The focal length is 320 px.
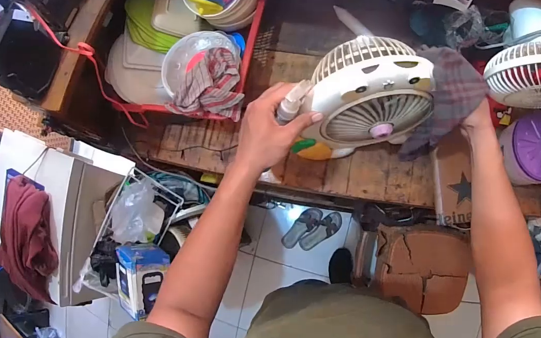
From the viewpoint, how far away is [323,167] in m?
0.636

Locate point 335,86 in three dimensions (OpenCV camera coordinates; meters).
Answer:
(0.084, -0.108, 0.400)

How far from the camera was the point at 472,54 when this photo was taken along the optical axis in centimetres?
51.1

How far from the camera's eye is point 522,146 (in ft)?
1.471

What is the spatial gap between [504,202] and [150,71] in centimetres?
66.9

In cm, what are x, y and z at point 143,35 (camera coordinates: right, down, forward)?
(-28.4, -26.2, 59.1)

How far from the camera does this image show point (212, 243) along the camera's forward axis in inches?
15.93

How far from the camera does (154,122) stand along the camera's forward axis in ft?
2.322

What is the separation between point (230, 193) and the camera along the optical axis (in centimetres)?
41.7

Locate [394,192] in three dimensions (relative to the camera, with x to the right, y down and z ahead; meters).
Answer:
(0.244, 0.051, 0.600)

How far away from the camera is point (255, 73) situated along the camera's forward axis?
0.702m

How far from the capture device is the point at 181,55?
601 millimetres

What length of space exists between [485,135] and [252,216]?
4.395 ft

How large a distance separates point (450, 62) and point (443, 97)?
52mm

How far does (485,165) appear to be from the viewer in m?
0.371

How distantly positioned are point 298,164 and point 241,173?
0.799 ft

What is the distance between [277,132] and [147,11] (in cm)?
42.9
